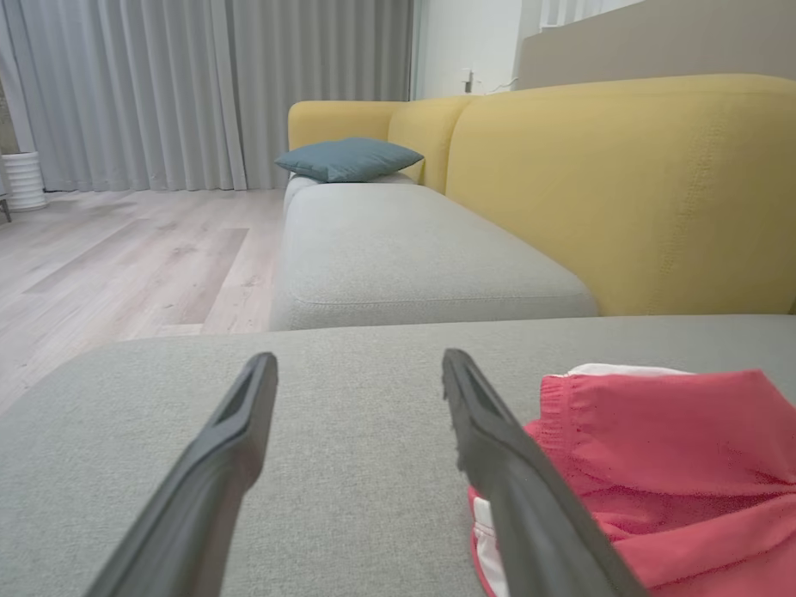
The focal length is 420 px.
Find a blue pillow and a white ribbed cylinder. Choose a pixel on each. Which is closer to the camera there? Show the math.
Blue pillow: at (354, 160), depth ≈ 167.7 cm
White ribbed cylinder: at (22, 164), depth ≈ 266.6 cm
Compare the depths: 167.7 < 266.6
Answer: blue pillow
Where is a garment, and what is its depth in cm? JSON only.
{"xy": [706, 473], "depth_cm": 22.5}
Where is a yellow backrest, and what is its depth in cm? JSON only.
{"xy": [668, 179], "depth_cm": 62.1}
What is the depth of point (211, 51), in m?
3.169
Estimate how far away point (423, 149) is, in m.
1.854
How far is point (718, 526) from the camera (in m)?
0.195
